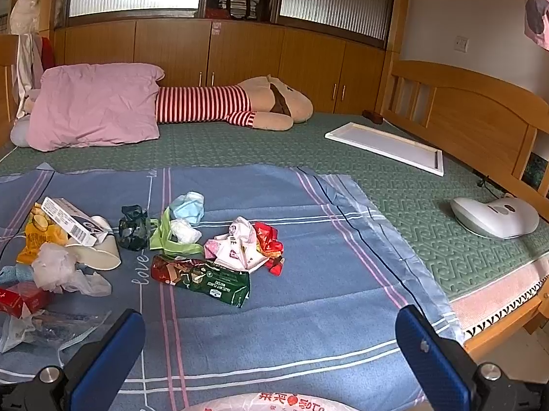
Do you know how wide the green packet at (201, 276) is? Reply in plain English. The green packet at (201, 276) measures 4.7 cm across.
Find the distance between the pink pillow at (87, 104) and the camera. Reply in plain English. Seen from the camera, the pink pillow at (87, 104) lies at a depth of 85.0 cm.
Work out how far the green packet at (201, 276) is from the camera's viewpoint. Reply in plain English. Along the camera's viewing axis, the green packet at (201, 276) is 41.0 cm out.
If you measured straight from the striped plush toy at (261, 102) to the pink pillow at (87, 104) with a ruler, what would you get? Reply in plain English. A string stretched from the striped plush toy at (261, 102) to the pink pillow at (87, 104) would measure 69.7 cm.
